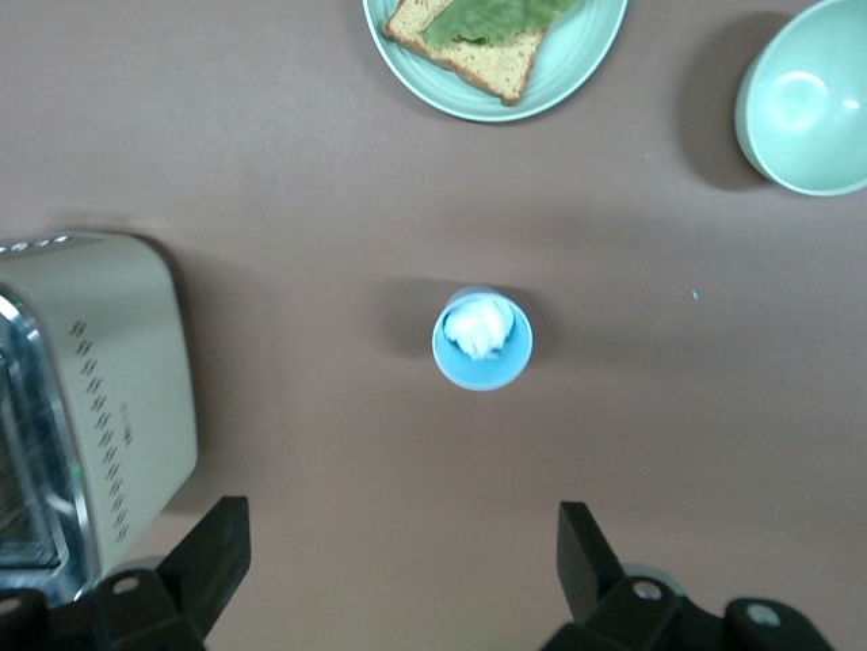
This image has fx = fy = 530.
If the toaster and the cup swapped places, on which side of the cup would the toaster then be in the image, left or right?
right
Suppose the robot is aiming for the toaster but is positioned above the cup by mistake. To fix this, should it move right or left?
left
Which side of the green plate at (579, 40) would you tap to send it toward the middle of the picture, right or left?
right
